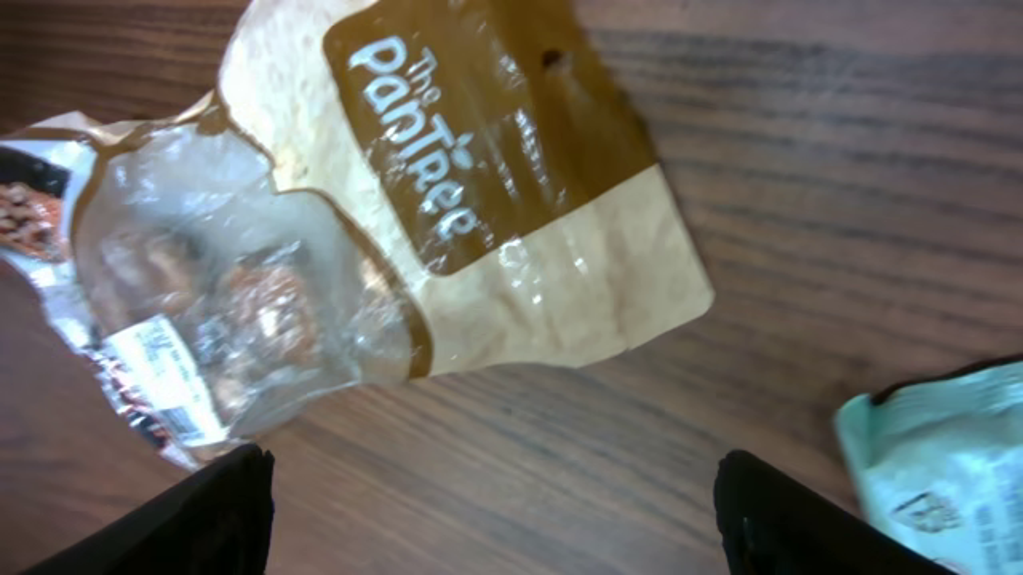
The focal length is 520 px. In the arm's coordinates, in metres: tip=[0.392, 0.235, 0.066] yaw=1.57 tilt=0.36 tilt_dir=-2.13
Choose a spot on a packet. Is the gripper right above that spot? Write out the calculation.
Packet: at (453, 133)
Where the gripper would land: (578, 346)
Error right in the picture ≈ -0.031 m
Error up in the picture ≈ 0.062 m
Picture right, in the arm's axes = (cos(yaw), sin(yaw)) = (cos(1.57), sin(1.57)) = (0.001, 1.000)
Picture up, in the arm's axes = (-sin(yaw), cos(yaw)) = (-1.000, 0.001)
Move = error right × picture right + error up × picture up = -0.031 × (0.001, 1.000) + 0.062 × (-1.000, 0.001) = (-0.062, -0.031) m
New position = tip + move = (0.392, 0.235) + (-0.062, -0.031) = (0.330, 0.204) m
Distance to move = √((-0.062)² + (-0.031)²) = 0.069 m
Lined up (within 0.02 m)? 0.069 ≥ 0.02, so no
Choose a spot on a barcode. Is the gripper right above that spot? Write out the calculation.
Barcode: at (176, 416)
Where the gripper would land: (578, 346)
Error right in the picture ≈ -0.137 m
Error up in the picture ≈ -0.033 m
Picture right, in the arm's axes = (cos(yaw), sin(yaw)) = (cos(1.57), sin(1.57)) = (0.001, 1.000)
Picture up, in the arm's axes = (-sin(yaw), cos(yaw)) = (-1.000, 0.001)
Move = error right × picture right + error up × picture up = -0.137 × (0.001, 1.000) + (-0.033) × (-1.000, 0.001) = (0.033, -0.137) m
New position = tip + move = (0.392, 0.235) + (0.033, -0.137) = (0.425, 0.098) m
Distance to move = √(0.033² + (-0.137)²) = 0.141 m
Lined up (within 0.02 m)? 0.141 ≥ 0.02, so no
